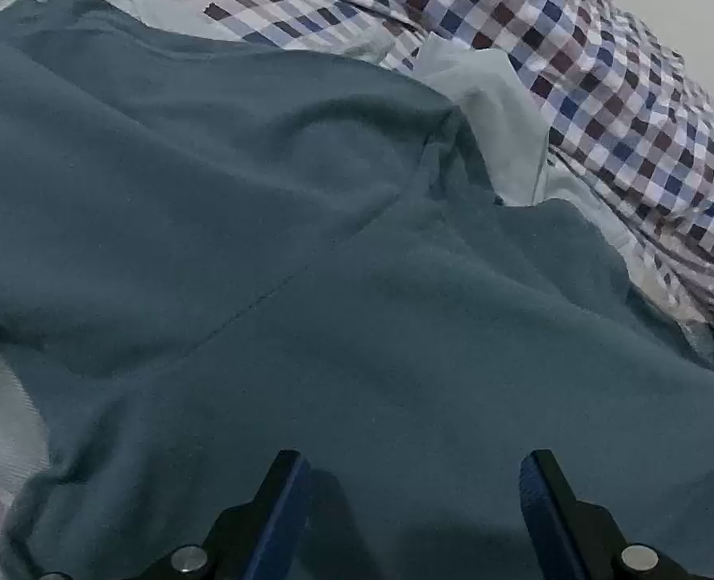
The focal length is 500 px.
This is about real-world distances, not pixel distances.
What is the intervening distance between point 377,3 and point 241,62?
402mm

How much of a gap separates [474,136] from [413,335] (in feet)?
0.51

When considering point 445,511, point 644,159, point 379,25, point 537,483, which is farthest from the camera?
point 644,159

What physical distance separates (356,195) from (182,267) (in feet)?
0.21

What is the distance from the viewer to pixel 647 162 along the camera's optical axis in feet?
1.93

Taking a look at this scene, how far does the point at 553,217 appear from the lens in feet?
0.89

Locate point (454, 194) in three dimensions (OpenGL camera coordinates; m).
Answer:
(0.045, 0.045, -0.227)

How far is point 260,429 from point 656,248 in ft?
2.34

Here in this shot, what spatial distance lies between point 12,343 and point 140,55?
0.387ft

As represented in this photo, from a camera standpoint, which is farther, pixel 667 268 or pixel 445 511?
pixel 667 268

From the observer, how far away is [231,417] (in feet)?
0.42

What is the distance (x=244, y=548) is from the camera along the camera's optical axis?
0.08 meters

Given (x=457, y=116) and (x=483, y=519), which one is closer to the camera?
(x=483, y=519)

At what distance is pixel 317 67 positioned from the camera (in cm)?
19.7

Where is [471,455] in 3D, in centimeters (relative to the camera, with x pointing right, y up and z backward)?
(3.7, -5.4, -15.3)

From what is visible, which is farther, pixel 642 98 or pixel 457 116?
pixel 642 98

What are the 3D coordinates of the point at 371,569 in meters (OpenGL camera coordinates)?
(0.003, -0.081, -0.129)

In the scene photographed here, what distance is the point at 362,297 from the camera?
0.15 meters

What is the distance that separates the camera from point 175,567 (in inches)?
2.75

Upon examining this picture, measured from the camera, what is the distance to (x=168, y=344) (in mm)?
126

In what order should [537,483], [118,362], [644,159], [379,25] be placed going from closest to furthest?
[537,483] < [118,362] < [379,25] < [644,159]

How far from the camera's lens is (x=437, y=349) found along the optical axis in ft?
0.53

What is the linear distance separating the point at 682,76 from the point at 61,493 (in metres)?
0.90
